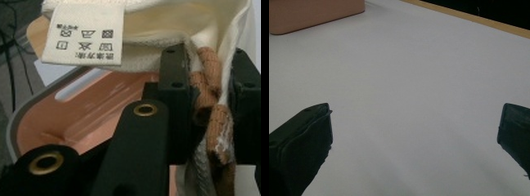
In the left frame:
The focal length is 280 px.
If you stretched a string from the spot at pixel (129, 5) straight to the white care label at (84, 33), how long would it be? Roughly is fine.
2 centimeters.

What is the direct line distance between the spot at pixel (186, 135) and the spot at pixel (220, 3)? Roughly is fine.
5 centimeters.

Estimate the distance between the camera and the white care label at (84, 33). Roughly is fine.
10 centimeters.

